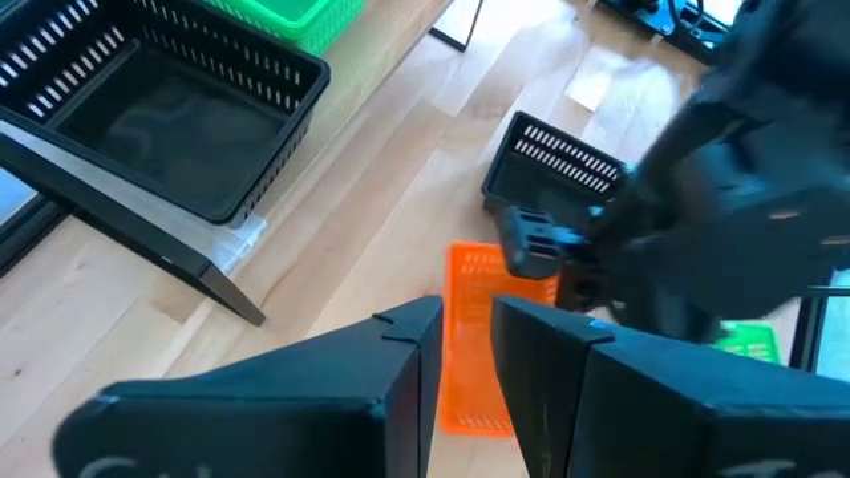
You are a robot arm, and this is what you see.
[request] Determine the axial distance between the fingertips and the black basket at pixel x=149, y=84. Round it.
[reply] About 21 centimeters.
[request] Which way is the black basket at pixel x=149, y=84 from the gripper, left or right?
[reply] Easy: left.
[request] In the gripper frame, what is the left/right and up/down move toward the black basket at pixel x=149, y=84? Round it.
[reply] It's 20 centimeters left and 6 centimeters up in the gripper's frame.
